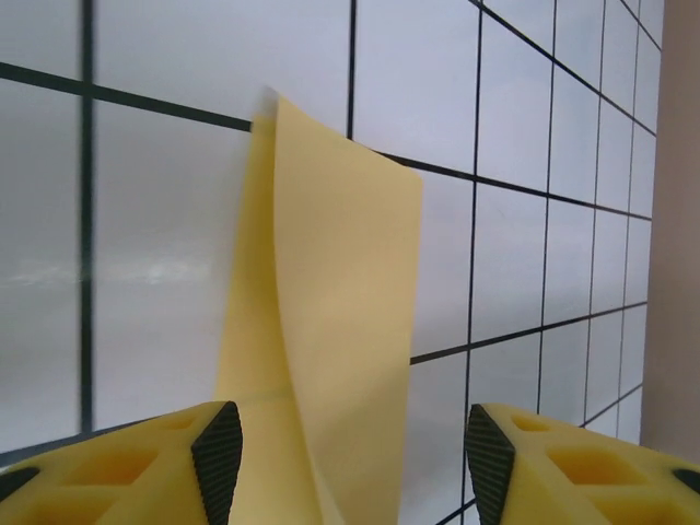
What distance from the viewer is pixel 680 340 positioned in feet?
1.769

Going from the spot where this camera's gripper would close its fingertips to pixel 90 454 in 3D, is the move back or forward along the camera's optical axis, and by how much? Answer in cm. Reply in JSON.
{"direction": "back", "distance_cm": 2.4}

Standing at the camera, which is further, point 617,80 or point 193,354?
point 617,80

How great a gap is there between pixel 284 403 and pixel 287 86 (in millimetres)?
122

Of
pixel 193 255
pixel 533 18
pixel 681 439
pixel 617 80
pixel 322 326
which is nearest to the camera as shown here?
pixel 193 255

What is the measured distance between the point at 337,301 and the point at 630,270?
16.57 inches

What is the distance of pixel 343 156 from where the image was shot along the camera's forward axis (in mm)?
185

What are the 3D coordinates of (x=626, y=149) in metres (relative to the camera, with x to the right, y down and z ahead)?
(0.285, -0.119, 0.439)

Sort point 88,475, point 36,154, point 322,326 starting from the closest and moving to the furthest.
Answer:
1. point 88,475
2. point 36,154
3. point 322,326

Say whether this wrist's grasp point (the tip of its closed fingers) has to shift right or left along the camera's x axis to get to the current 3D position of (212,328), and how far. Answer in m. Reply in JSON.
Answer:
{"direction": "left", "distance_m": 0.048}

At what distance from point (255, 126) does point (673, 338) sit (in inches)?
23.89

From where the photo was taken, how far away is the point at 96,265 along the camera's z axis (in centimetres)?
12.4

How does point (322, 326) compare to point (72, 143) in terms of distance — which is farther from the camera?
point (322, 326)

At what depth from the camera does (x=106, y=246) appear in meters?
0.126

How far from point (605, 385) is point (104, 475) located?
0.474m

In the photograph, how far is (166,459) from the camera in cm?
6.7

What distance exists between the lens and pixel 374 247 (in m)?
0.200

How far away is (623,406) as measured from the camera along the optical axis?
474mm

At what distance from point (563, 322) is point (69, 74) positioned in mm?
359

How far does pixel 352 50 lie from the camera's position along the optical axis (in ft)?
0.608

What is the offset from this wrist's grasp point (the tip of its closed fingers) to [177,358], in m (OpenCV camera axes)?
(-0.057, -0.004, 0.048)

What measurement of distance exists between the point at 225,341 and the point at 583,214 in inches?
13.16

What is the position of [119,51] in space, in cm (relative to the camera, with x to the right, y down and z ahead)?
(-6.7, -6.2, 12.6)

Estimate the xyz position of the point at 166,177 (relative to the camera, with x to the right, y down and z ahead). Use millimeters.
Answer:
(-57, -28, 136)

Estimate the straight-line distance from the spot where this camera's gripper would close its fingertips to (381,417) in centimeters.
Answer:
12.2

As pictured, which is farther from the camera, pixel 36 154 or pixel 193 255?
pixel 193 255

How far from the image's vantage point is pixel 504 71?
10.65 inches
